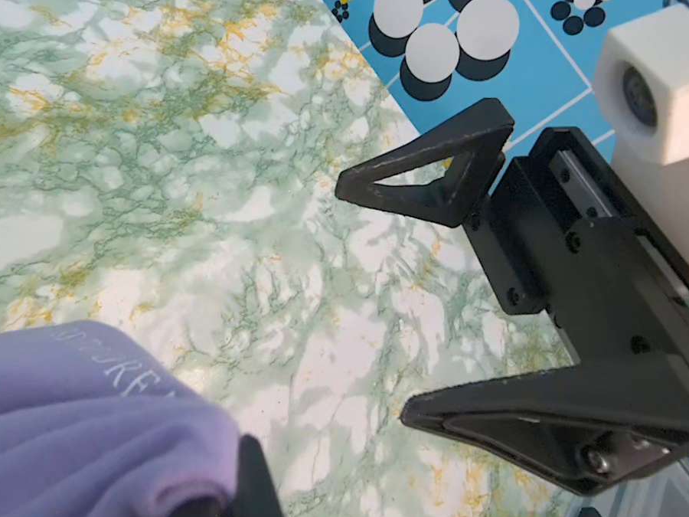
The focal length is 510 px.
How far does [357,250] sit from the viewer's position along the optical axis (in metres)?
0.576

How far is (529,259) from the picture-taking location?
26.3 cm

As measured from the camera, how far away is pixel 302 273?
0.514 meters

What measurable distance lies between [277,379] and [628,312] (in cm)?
29.6

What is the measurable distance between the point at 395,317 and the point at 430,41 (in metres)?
0.384

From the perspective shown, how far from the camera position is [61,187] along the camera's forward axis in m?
0.382

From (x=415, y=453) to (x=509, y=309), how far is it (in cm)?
29.2

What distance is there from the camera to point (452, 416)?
19.1 cm

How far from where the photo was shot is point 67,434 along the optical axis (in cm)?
9.8

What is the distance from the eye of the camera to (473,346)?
633mm

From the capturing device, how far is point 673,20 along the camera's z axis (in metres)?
0.164

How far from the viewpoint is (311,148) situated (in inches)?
23.30

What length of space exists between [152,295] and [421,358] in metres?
0.287

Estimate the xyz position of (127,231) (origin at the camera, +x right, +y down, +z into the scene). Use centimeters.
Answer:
(-18.2, -2.0, 40.8)

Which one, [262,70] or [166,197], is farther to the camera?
[262,70]

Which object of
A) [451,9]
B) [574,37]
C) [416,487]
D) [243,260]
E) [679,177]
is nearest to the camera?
[679,177]

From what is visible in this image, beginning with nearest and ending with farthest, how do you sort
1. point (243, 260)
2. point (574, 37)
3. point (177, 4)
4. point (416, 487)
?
1. point (243, 260)
2. point (416, 487)
3. point (177, 4)
4. point (574, 37)

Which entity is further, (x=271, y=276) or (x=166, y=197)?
(x=271, y=276)

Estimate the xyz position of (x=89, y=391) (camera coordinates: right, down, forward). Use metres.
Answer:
(-0.060, 0.030, 0.117)

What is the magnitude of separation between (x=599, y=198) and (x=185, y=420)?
20.1 centimetres

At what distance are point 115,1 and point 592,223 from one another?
490 mm

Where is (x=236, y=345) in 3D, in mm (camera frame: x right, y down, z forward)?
(-92, 67, 439)

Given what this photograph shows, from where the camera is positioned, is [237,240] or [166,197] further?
[237,240]
